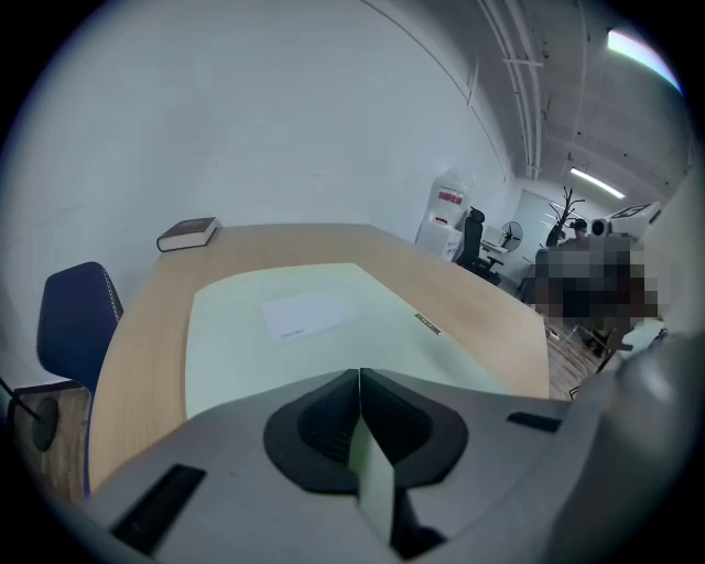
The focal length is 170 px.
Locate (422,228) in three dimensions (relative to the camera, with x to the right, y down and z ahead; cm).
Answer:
(59.5, -49.3, 137.8)

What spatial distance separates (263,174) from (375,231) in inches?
23.65

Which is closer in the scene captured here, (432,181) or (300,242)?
(300,242)

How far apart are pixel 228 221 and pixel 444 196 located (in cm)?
147.5

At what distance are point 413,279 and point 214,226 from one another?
74.3 centimetres

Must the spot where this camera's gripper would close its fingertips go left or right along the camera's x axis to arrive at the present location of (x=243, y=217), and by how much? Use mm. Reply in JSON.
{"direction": "left", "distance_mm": 483}

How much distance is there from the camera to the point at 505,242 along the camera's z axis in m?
2.26

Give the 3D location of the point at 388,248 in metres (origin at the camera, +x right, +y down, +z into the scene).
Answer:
(0.131, -0.142, 0.648)

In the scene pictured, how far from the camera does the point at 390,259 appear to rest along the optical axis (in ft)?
1.79

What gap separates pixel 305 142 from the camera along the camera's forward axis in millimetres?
580

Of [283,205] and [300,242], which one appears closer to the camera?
[300,242]

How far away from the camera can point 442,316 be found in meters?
0.32

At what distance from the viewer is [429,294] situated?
0.39m

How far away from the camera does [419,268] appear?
528 millimetres

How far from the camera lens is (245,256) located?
39.3 cm

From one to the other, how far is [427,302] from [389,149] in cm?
96.7

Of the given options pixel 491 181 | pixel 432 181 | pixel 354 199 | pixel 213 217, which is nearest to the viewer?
pixel 213 217

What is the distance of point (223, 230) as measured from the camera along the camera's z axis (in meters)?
0.53

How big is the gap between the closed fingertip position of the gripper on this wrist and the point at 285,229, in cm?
66.9

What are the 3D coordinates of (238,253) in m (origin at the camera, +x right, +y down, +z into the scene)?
(-0.320, -0.082, 0.396)

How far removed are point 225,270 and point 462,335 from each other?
0.52m

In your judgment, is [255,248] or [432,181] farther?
[432,181]

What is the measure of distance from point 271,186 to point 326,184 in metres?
0.27

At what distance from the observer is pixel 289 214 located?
2.354 feet

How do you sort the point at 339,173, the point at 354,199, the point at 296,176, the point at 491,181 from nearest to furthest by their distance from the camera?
1. the point at 296,176
2. the point at 339,173
3. the point at 354,199
4. the point at 491,181

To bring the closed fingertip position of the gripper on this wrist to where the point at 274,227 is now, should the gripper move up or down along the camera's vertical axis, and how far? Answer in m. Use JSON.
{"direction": "up", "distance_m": 0.295}

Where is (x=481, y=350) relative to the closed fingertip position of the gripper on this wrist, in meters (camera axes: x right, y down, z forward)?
(0.218, 0.067, 0.133)
